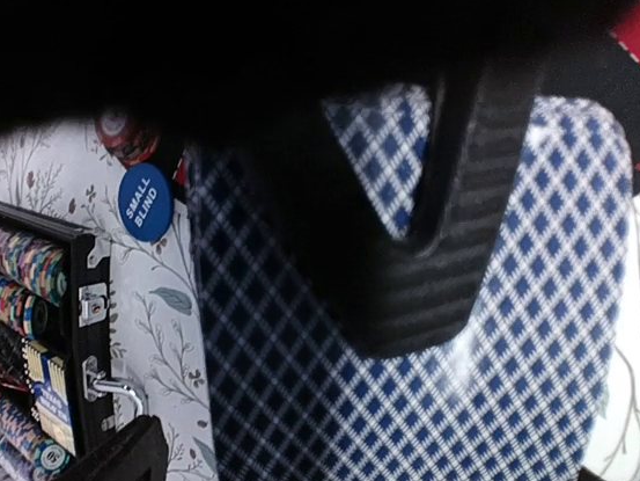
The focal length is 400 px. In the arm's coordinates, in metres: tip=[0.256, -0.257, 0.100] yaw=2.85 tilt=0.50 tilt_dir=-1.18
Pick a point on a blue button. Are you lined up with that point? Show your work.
Blue button: pixel (145, 194)
Going straight down, the gripper lands at: (391, 337)
Error right in the picture ≈ -0.146 m
Error up in the picture ≈ 0.072 m
Picture right, in the arm's axes = (cos(yaw), sin(yaw)) = (cos(2.85), sin(2.85)) = (-0.958, 0.287)
Picture up, in the arm's axes = (-sin(yaw), cos(yaw)) = (-0.287, -0.958)
Move = error right × picture right + error up × picture up = -0.146 × (-0.958, 0.287) + 0.072 × (-0.287, -0.958) = (0.119, -0.111) m
New position = tip + move = (0.256, -0.257) + (0.119, -0.111) = (0.375, -0.368) m
Distance to move = √(0.119² + (-0.111)²) = 0.163 m
Lined up (within 0.02 m)? 0.163 ≥ 0.02, so no
